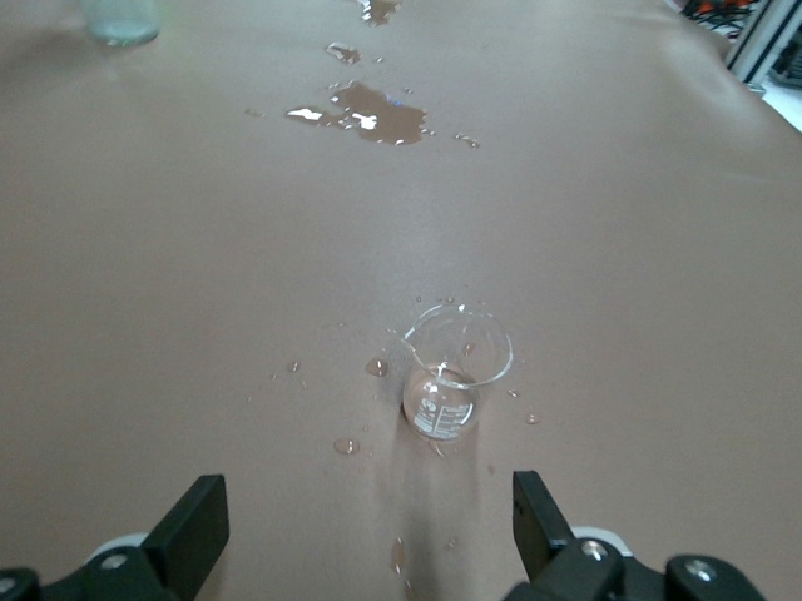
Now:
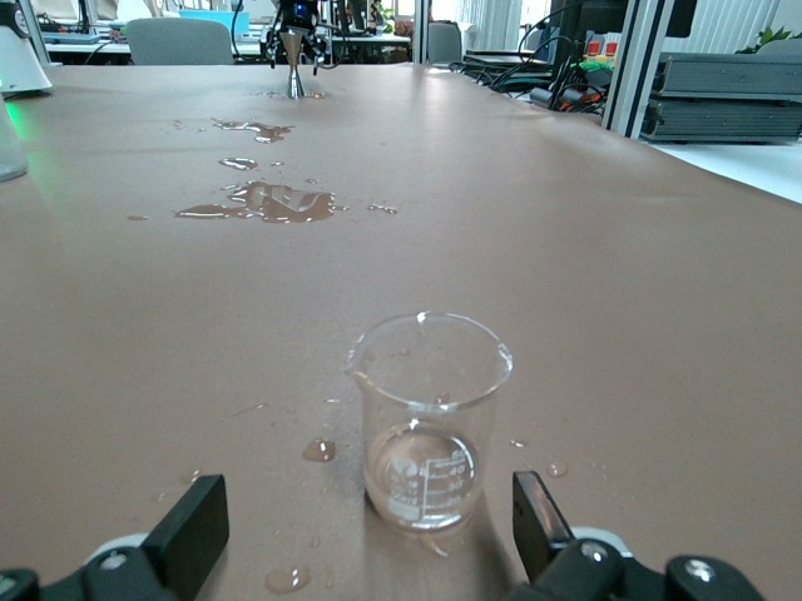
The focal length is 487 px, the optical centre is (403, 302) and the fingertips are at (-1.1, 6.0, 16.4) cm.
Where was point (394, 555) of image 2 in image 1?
[411, 448]
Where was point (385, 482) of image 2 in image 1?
[415, 407]
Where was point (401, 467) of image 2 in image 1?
[426, 405]
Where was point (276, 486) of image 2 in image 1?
[345, 386]
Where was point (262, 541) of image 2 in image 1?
[333, 420]
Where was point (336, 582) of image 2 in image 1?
[374, 455]
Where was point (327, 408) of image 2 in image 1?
[387, 336]
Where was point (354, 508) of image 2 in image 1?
[392, 413]
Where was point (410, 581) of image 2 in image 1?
[418, 465]
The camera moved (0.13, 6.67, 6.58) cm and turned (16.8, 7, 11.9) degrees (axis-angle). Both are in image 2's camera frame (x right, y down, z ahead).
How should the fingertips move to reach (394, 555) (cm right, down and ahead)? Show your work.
Same point in image 1: (411, 448)
Lens distortion: small
With the camera's turn undone = (411, 448) rotated by (-16.8, -7, -11.9) degrees = (399, 624)
Shift in y = 624 - 555 = 69 px
Pixels from centre = 624 - 302 = 322 px
Depth = (focal length * move down - pixels from centre * move ahead) / shift = (487 * 6.67 - 322 * 6.58) / 69 = (3248.29 - 2118.76) / 69 = 1129.53 / 69 = 16.4 cm
Right of the camera = (x - centre x) * depth / focal length = (394 - 403) * 16.4 / 487 = -0.3 cm
Down from the camera = (y - centre y) * depth / focal length = (555 - 302) * 16.4 / 487 = 8.5 cm
Offset = (right, down, depth) - fingertips = (-0.3, 8.5, 16.4) - (-1.1, 6.0, 16.4) = (0.8, 2.5, 0.0) cm
Between the fingers? no
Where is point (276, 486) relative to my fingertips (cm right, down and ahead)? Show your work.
Same point in image 1: (345, 386)
Lens distortion: small
With the camera's turn undone = (345, 386) rotated by (-16.8, -7, -11.9) degrees = (311, 567)
Shift in y = 567 - 486 = 81 px
Pixels from centre = 567 - 302 = 265 px
Depth = (focal length * move down - pixels from centre * move ahead) / shift = (487 * 6.67 - 265 * 6.58) / 81 = (3248.29 - 1743.7) / 81 = 1504.59 / 81 = 18.6 cm
Right of the camera = (x - centre x) * depth / focal length = (276 - 403) * 18.6 / 487 = -4.9 cm
Down from the camera = (y - centre y) * depth / focal length = (486 - 302) * 18.6 / 487 = 7.0 cm
Offset = (right, down, depth) - fingertips = (-4.9, 7.0, 18.6) - (-1.1, 6.0, 16.4) = (-3.8, 1.0, 2.2) cm
Between the fingers? no
